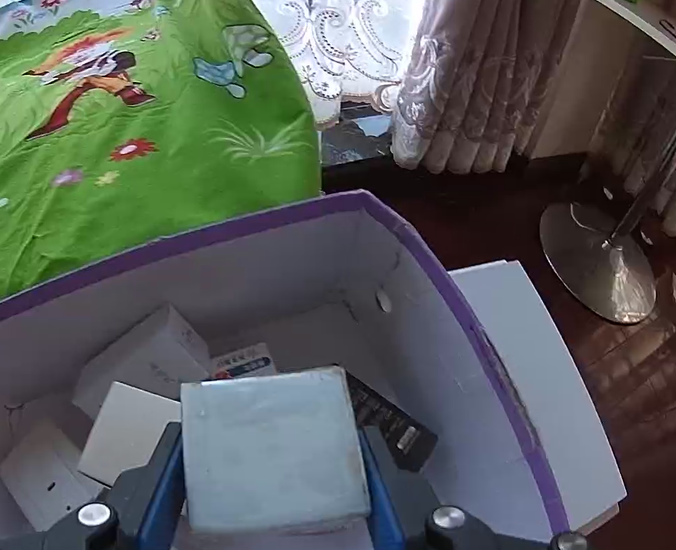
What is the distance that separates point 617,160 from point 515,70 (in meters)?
0.660

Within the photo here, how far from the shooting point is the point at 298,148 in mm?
281

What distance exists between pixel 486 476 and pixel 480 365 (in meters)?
0.064

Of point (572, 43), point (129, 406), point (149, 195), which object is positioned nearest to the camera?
point (129, 406)

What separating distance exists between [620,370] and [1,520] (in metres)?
1.219

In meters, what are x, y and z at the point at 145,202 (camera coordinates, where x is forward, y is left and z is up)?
(0.245, 0.117, 0.047)

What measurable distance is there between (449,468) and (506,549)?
0.191 m

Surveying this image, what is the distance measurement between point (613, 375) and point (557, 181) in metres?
0.684

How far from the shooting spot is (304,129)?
0.951 ft

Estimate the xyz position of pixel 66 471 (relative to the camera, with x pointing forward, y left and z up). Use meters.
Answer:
(0.206, 0.166, -0.120)

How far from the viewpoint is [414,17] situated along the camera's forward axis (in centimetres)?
90.1

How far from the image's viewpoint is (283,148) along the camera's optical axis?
0.283 m

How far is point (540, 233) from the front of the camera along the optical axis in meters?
1.119

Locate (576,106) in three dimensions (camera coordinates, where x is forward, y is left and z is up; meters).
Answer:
(1.100, -0.742, 0.524)

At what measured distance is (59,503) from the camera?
0.191 m

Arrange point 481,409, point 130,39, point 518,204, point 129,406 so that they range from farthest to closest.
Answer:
1. point 518,204
2. point 130,39
3. point 481,409
4. point 129,406

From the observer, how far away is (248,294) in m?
0.280

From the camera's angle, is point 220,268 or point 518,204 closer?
point 220,268

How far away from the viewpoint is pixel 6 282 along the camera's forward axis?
0.202 metres

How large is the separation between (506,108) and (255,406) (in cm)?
106.7

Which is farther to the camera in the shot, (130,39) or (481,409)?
(130,39)

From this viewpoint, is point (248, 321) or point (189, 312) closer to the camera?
point (189, 312)

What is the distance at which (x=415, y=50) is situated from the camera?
0.903 m
